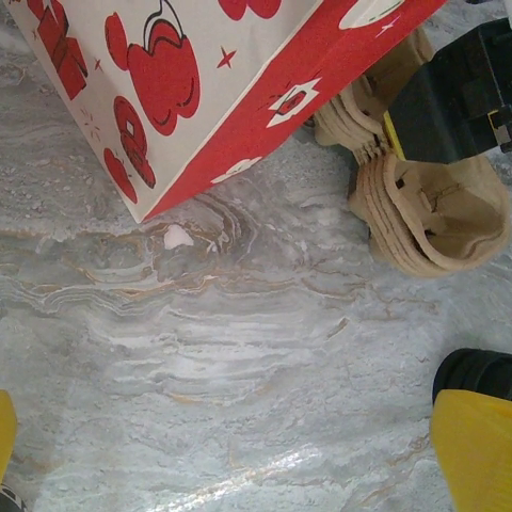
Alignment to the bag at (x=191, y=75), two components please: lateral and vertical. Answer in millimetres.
left 12, then up 66
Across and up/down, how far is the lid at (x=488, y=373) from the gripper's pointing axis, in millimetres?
right 214, then down 156
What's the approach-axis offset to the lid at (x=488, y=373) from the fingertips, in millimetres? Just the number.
193
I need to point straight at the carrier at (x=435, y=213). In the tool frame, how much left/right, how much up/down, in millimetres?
right 180, then down 47
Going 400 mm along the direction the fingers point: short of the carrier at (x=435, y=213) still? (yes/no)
No.
